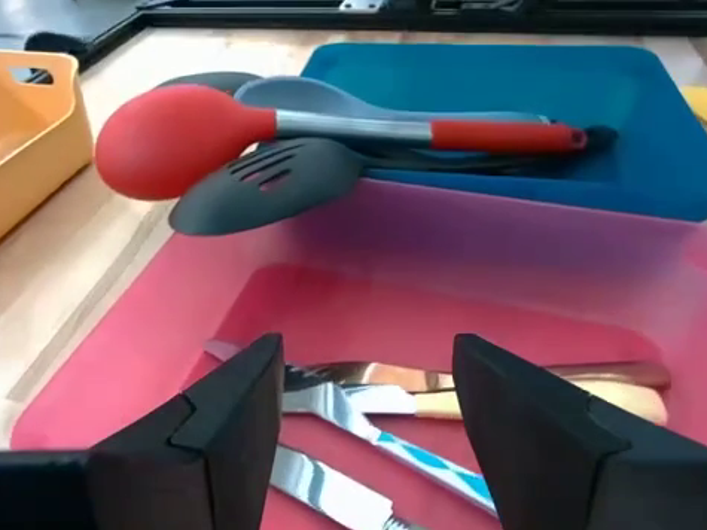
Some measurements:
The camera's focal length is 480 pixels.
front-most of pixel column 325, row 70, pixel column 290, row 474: pixel column 290, row 474
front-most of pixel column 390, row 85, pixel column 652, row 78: pixel column 652, row 78
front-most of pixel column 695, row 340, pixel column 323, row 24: pixel column 695, row 340
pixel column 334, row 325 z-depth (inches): 10.9
